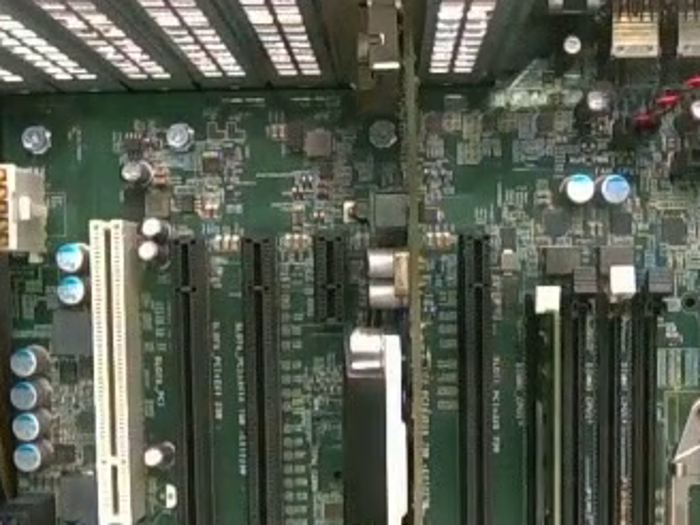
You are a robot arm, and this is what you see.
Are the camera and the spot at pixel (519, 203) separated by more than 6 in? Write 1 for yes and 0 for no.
1
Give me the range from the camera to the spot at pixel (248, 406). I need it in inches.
9.6 in.
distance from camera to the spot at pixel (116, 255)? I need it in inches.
9.2 in.
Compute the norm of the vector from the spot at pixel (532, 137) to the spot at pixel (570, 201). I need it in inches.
0.8 in.
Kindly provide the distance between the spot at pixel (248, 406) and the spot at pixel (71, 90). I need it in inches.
4.1 in.
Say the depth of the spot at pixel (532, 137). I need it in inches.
9.5 in.
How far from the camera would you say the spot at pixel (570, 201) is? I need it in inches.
9.5 in.
